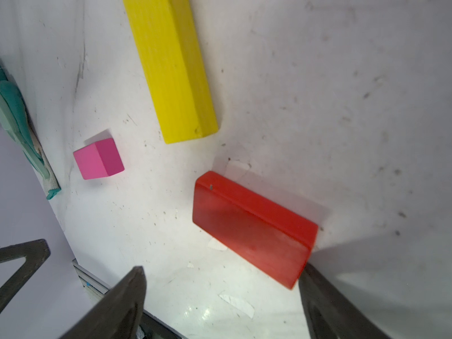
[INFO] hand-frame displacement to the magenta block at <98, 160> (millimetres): left 103, up 22 and forward 81
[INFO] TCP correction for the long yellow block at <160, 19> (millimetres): left 27 and up 104
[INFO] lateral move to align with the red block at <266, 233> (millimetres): right 20
